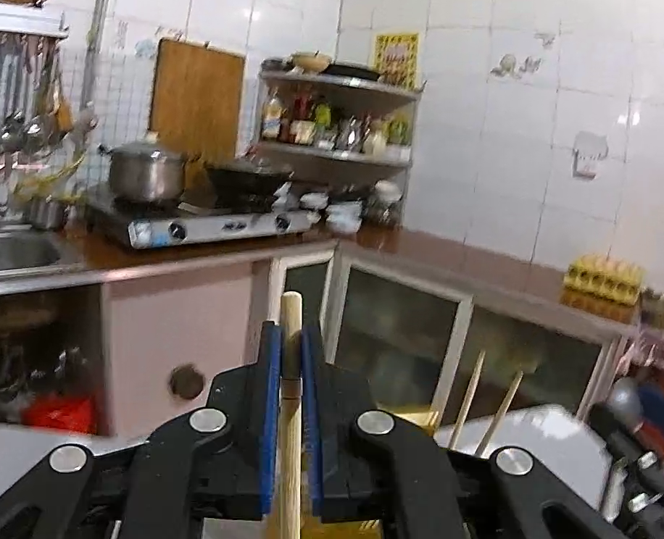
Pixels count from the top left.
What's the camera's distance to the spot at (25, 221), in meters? 1.18
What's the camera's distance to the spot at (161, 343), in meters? 1.21
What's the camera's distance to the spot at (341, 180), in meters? 2.21
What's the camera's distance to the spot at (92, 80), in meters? 1.26
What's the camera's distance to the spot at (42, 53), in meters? 1.07
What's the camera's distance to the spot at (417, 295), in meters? 1.51
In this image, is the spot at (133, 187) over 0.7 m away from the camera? Yes.
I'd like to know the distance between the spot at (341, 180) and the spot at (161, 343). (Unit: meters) 1.31
